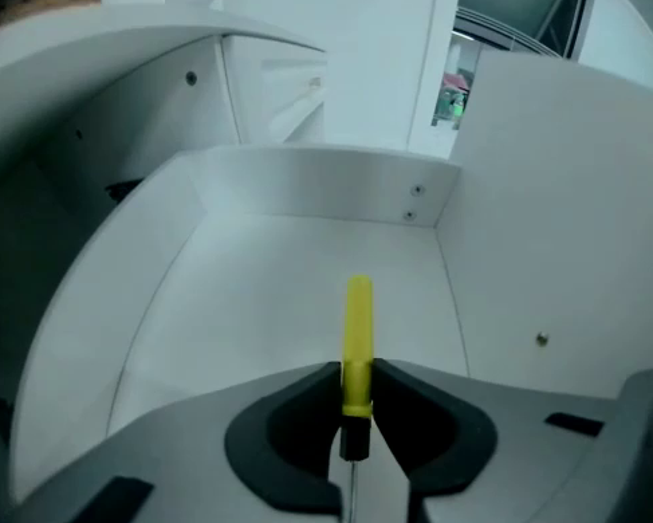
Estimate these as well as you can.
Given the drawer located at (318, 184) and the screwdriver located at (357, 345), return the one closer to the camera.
The closer one is the screwdriver.
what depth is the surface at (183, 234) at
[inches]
The surface at (183, 234) sits about 7.6 inches away.
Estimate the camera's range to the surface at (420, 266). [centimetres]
Somewhere near 18.0 centimetres.
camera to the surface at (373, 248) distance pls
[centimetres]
The camera is 19.5 centimetres from the surface at (373, 248).
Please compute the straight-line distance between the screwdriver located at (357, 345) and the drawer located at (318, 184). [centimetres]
~15.4 centimetres
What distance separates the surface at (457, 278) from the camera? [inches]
About 6.0 inches from the camera.
